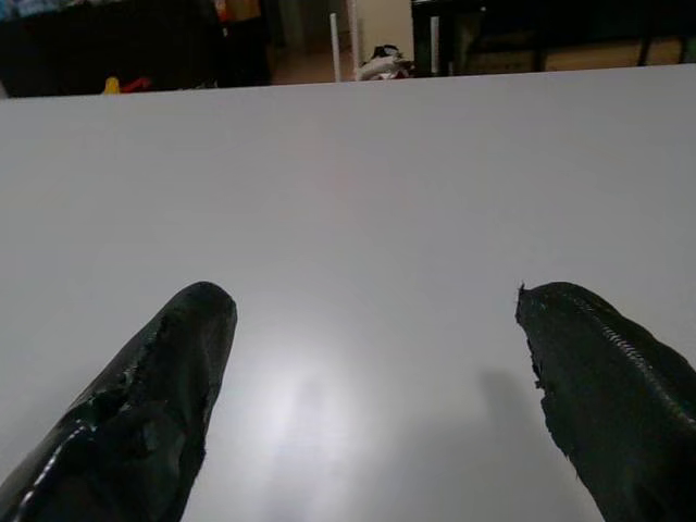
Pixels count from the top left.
Need the farther of point (286, 460) and point (86, 409) from the camera.
A) point (86, 409) B) point (286, 460)

B

Could you work out the distance between point (199, 437) and point (199, 291)?
A) 5.3cm B) 2.8cm

B

Order point (199, 291) and point (400, 491) by distance to the camera: which is closest?
A) point (400, 491) B) point (199, 291)

B

Now find how far point (286, 460) is from point (86, 409).
A) 7.7cm B) 11.8cm C) 18.1cm

B

Depth comparison between point (315, 426) and point (199, 437): which is farther?
A) point (315, 426) B) point (199, 437)

A

I want to know how far point (168, 500) is from the camera.
A) 6.7cm B) 11.6cm

A

need distance point (315, 426) to point (400, 491)
A) 7.1cm B) 4.2cm C) 1.5cm D) 2.5cm

B

